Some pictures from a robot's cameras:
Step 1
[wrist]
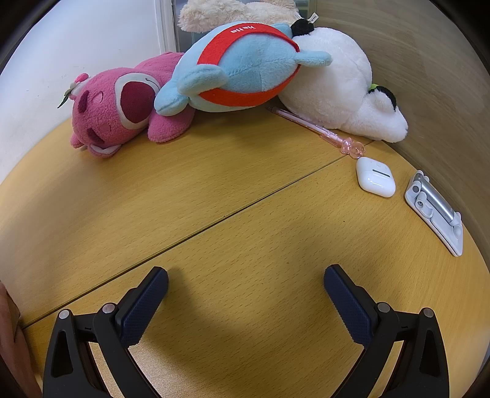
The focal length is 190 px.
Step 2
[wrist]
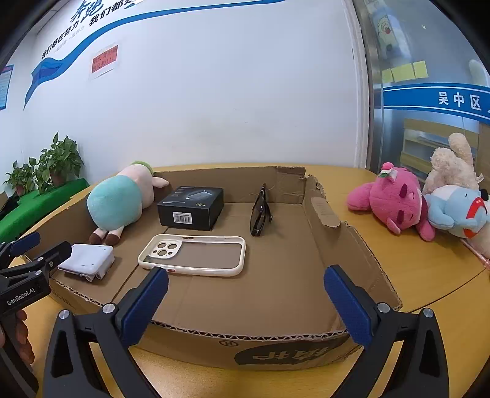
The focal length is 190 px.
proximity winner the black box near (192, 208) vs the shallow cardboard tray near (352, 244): the shallow cardboard tray
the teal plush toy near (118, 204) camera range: 10.5 in
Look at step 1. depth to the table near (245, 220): 5.6 in
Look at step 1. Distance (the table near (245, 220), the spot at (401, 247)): 5.6 in
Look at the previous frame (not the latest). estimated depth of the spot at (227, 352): 3.4 in
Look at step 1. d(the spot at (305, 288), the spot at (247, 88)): 6.2 in
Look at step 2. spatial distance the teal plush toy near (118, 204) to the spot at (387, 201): 19.2 in
